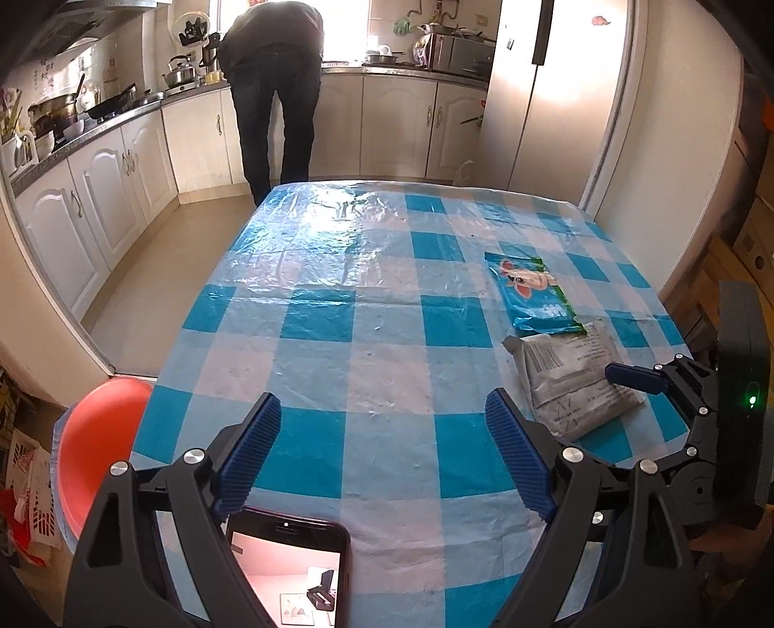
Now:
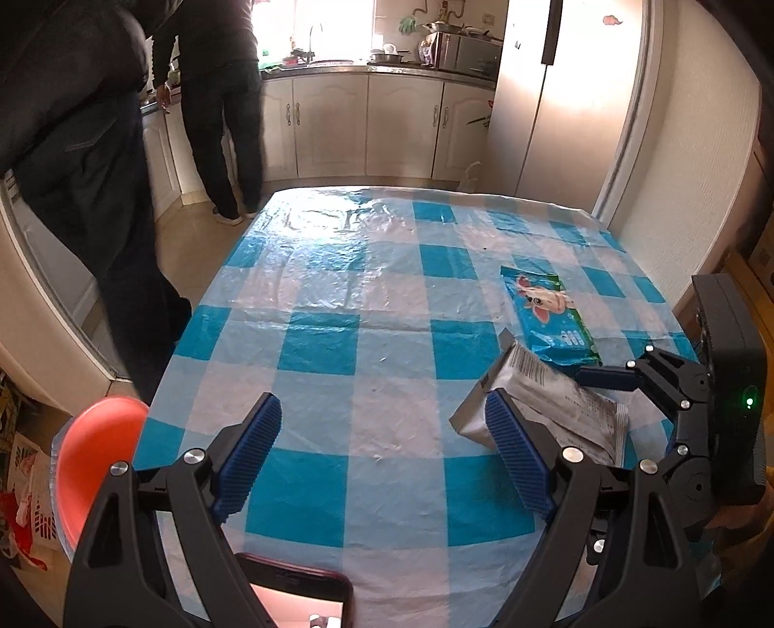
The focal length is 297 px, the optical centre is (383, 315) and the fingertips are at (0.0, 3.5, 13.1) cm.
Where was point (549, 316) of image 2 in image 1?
[531, 292]
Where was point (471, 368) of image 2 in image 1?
[458, 336]
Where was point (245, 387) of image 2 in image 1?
[251, 354]
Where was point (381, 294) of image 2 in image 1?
[375, 274]
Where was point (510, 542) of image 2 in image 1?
[500, 495]
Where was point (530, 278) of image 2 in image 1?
[513, 261]
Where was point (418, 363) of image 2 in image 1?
[409, 331]
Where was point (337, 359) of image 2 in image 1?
[335, 328]
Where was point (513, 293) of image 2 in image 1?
[495, 274]
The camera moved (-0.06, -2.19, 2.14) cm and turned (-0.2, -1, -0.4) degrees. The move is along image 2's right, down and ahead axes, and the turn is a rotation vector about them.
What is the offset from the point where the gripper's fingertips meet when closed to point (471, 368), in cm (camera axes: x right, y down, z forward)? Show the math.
In image 1: (458, 336)
Lens distortion: small
With the camera's turn undone = (458, 336) rotated by (0.2, 1, 0.4) degrees = (463, 336)
Parallax in y = 336 − 368 = -32 px
Pixels from centre = 336 − 315 = 21 px
Depth = (focal length × move down − pixels from centre × move ahead) / parallax = (297 × (-2.19) − 21 × 2.14) / (-32) = (-650.43 − 44.94) / (-32) = -695.37 / (-32) = 21.7 cm
Right of the camera ≈ 6.8 cm
Down from the camera ≈ 4.0 cm
From the fingertips = (right, down, depth) − fingertips = (6.8, 4.0, 21.7) − (0.0, 3.5, 13.1) = (6.8, 0.5, 8.6) cm
Would the fingertips close on that exact spot? no
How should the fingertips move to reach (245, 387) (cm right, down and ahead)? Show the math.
In image 1: (251, 354)
Lens distortion: too large to triangulate
Depth by eye ≈ 18.3 cm
Right of the camera ≈ -9.4 cm
Down from the camera ≈ 4.9 cm
From the fingertips = (right, down, depth) − fingertips = (-9.4, 4.9, 18.3) − (0.0, 3.5, 13.1) = (-9.4, 1.4, 5.2) cm
Would the fingertips close on that exact spot? no
